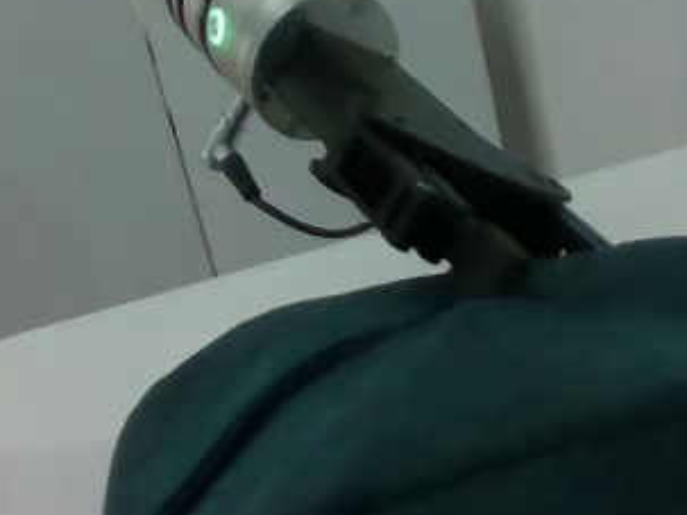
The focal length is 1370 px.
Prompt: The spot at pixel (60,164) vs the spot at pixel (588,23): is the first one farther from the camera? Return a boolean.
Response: true

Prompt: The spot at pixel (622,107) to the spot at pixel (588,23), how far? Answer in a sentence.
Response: I'd say 8 cm.

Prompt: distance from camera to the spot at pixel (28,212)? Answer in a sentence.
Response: The depth is 136 cm.

